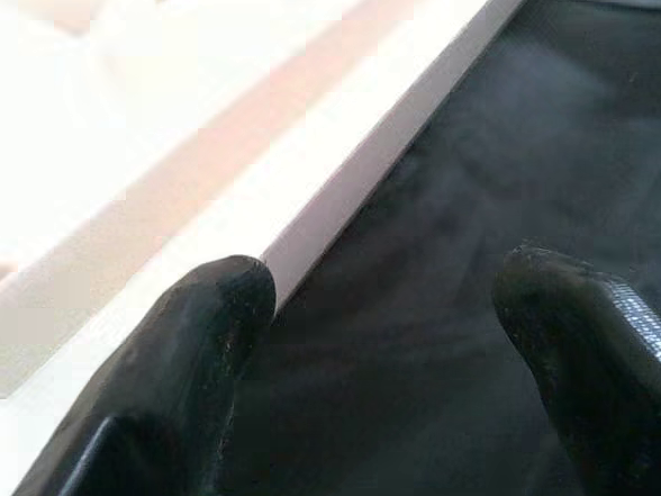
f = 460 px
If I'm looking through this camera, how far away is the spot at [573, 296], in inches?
About 2.8in.
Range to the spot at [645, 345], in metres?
Looks like 0.059m.
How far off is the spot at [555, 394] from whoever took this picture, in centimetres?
Close to 7.5cm.
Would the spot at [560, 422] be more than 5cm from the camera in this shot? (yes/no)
Yes
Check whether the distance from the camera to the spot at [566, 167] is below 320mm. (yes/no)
Yes
